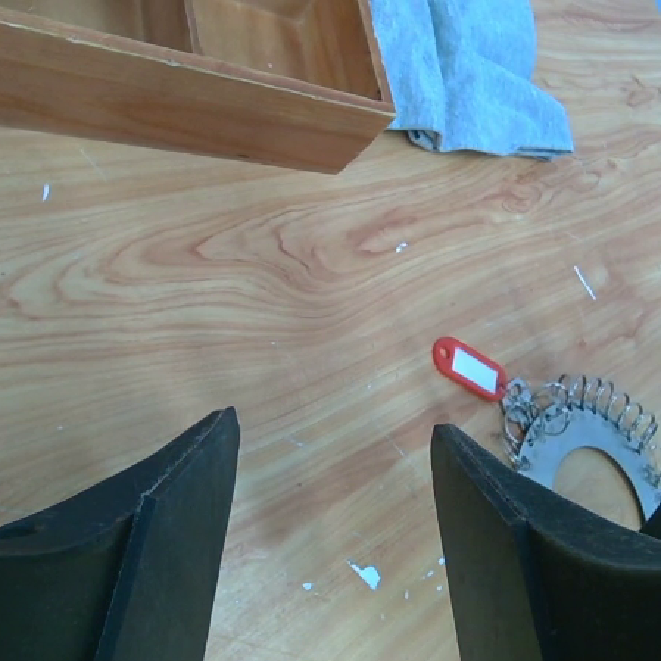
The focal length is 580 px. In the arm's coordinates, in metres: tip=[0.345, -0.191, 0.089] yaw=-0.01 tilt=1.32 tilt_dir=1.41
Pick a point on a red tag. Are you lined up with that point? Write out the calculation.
Red tag: at (458, 361)
Going straight down, the gripper lands at: (224, 478)
Error right in the picture ≈ 0.117 m
Error up in the picture ≈ 0.074 m
Picture right, in the arm's axes = (cos(yaw), sin(yaw)) = (cos(-0.01), sin(-0.01)) = (1.000, -0.010)
Picture up, in the arm's axes = (-sin(yaw), cos(yaw)) = (0.010, 1.000)
Move = error right × picture right + error up × picture up = 0.117 × (1.000, -0.010) + 0.074 × (0.010, 1.000) = (0.118, 0.073) m
Goal = tip + move = (0.345, -0.191) + (0.118, 0.073) = (0.463, -0.118) m
Distance to move = √(0.118² + 0.073²) = 0.139 m
Lined up (within 0.02 m)? 0.139 ≥ 0.02, so no
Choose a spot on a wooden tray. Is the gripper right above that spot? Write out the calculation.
Wooden tray: at (274, 81)
Going straight down, the gripper lands at: (224, 478)
Error right in the picture ≈ -0.015 m, ignoring height (the point only appears right of the landing spot because of the viewpoint)
Error up in the picture ≈ 0.138 m
Picture right, in the arm's axes = (cos(yaw), sin(yaw)) = (cos(-0.01), sin(-0.01)) = (1.000, -0.010)
Picture up, in the arm's axes = (-sin(yaw), cos(yaw)) = (0.010, 1.000)
Move = error right × picture right + error up × picture up = -0.015 × (1.000, -0.010) + 0.138 × (0.010, 1.000) = (-0.014, 0.138) m
Goal = tip + move = (0.345, -0.191) + (-0.014, 0.138) = (0.331, -0.053) m
Distance to move = √((-0.014)² + 0.138²) = 0.139 m
Lined up (within 0.02 m)? 0.139 ≥ 0.02, so no
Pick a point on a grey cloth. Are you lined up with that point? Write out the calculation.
Grey cloth: at (458, 55)
Going straight down, the gripper lands at: (224, 478)
Error right in the picture ≈ 0.102 m
Error up in the picture ≈ 0.249 m
Picture right, in the arm's axes = (cos(yaw), sin(yaw)) = (cos(-0.01), sin(-0.01)) = (1.000, -0.010)
Picture up, in the arm's axes = (-sin(yaw), cos(yaw)) = (0.010, 1.000)
Move = error right × picture right + error up × picture up = 0.102 × (1.000, -0.010) + 0.249 × (0.010, 1.000) = (0.104, 0.248) m
Goal = tip + move = (0.345, -0.191) + (0.104, 0.248) = (0.449, 0.057) m
Distance to move = √(0.104² + 0.248²) = 0.269 m
Lined up (within 0.02 m)? 0.269 ≥ 0.02, so no
